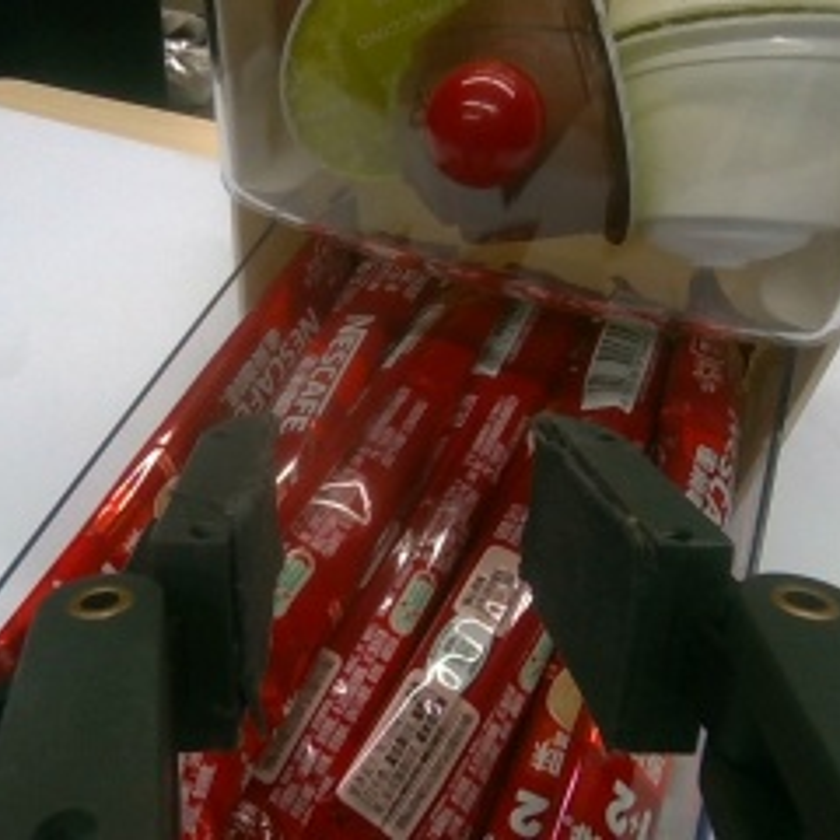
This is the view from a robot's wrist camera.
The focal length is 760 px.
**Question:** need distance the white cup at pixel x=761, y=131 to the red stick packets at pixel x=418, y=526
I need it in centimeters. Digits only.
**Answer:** 9.1

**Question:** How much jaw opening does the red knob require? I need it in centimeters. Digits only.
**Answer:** 1.7

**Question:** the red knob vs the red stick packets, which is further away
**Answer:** red stick packets

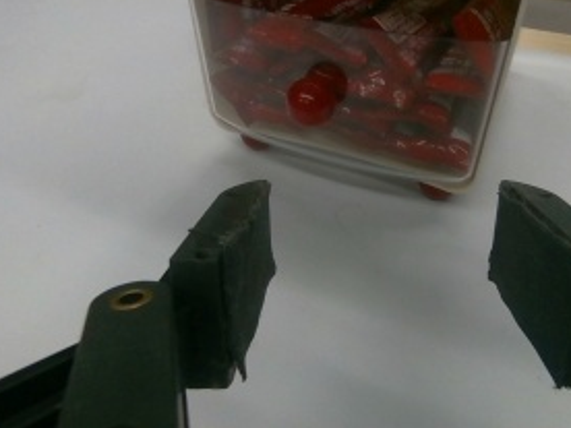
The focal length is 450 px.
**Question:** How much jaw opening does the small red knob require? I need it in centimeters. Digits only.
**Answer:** 1.7

